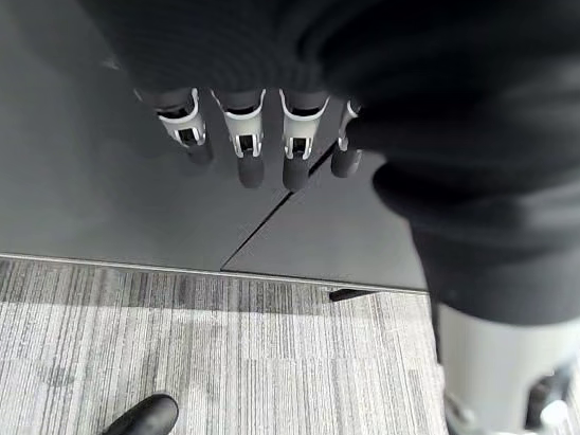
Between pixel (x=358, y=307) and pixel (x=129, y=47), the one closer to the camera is pixel (x=129, y=47).
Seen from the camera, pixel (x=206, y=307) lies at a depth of 0.622 meters.
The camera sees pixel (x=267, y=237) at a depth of 0.297 meters.
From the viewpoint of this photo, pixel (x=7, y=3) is 0.096 meters away.
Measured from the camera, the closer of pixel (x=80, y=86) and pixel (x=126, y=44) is pixel (x=126, y=44).
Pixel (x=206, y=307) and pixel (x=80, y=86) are 0.550 meters apart.
